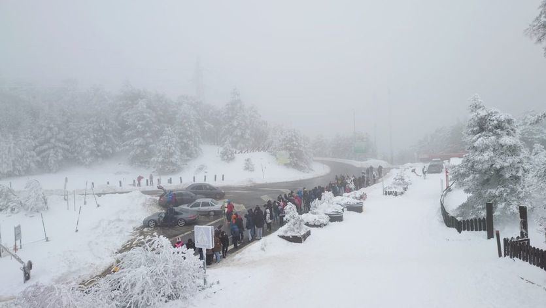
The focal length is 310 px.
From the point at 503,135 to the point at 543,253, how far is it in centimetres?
583

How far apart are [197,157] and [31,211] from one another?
99.1ft

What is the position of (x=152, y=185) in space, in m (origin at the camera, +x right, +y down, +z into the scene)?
(-14.58, 3.84, 37.00)

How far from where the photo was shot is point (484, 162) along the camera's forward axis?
1212 centimetres

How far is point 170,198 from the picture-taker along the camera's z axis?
2283cm

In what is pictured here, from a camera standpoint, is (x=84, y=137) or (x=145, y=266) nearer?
(x=145, y=266)

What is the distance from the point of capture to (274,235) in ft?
44.5

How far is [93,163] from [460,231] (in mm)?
48422

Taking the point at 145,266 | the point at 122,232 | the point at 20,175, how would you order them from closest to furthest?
the point at 145,266
the point at 122,232
the point at 20,175

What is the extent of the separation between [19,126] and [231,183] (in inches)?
1337

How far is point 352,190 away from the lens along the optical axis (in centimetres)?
2678

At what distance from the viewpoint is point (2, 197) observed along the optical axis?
19297 millimetres

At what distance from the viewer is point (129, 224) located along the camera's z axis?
720 inches

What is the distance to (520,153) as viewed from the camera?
11969 mm

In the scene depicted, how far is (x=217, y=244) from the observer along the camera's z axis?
11.7 m

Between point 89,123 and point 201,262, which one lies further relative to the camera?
point 89,123

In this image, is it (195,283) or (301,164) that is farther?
(301,164)

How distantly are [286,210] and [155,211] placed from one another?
11951mm

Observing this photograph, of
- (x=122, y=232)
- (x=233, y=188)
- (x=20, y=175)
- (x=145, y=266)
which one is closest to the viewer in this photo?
(x=145, y=266)

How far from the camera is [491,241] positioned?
36.0ft

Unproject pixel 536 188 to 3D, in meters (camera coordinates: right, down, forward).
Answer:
(8.47, 1.10, 9.81)

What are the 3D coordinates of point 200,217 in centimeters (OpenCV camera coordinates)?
(-480, 422, 2019)

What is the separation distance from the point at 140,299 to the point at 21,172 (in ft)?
150
